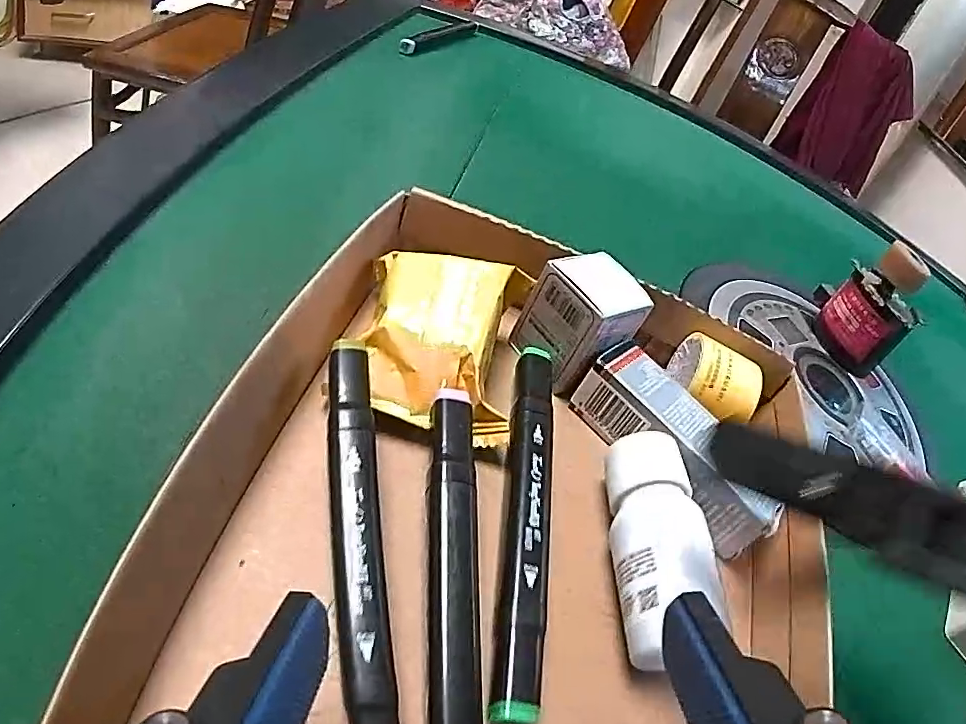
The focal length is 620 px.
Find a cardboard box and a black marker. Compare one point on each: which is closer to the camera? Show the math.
Cardboard box: at (629, 396), depth: about 23.0 cm
Black marker: at (351, 428), depth: about 18.8 cm
Comparison: 18.8 < 23.0
Closer: black marker
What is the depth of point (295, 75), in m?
0.36
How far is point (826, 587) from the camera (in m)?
0.20
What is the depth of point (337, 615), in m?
0.16
